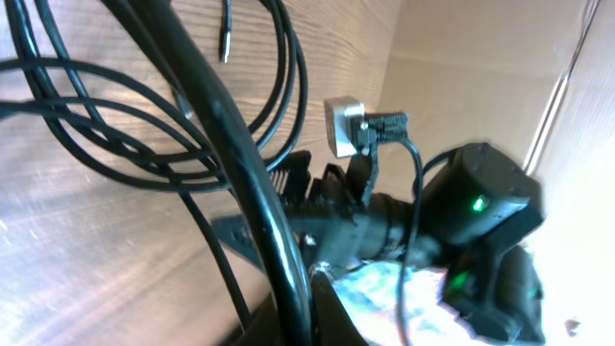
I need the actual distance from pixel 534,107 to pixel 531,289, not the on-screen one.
The real-world distance between pixel 534,107 and pixel 531,289 is approximately 69.1 centimeters.
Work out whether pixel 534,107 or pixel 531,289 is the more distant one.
Depth comparison of pixel 534,107 and pixel 531,289: the farther is pixel 534,107.
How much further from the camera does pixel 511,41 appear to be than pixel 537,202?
The difference in camera distance, pixel 511,41 minus pixel 537,202, is 55.5 centimeters.
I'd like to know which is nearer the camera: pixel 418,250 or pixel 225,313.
Between pixel 418,250 and pixel 225,313, the one closer to the camera is pixel 418,250.
